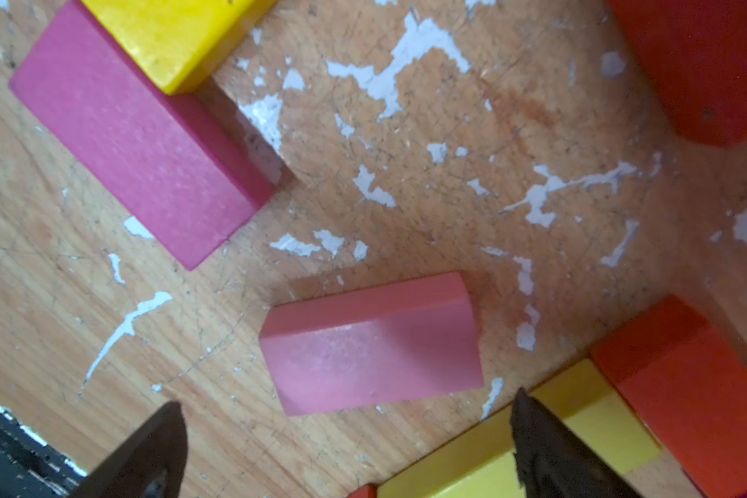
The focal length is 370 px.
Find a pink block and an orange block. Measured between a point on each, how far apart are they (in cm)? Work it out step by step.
Pink block: pixel (153, 147), depth ≈ 9.0 cm
Orange block: pixel (666, 360), depth ≈ 9.9 cm
Offset in the image plane ≈ 14.3 cm
Depth offset = 9.9 - 9.0 = 0.9 cm
Distance = √(offset in the image plane² + depth offset²) = √(14.3² + 0.9²) = 14.3 cm
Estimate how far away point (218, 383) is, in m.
0.131
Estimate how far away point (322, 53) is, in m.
0.095
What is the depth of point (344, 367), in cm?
10.8
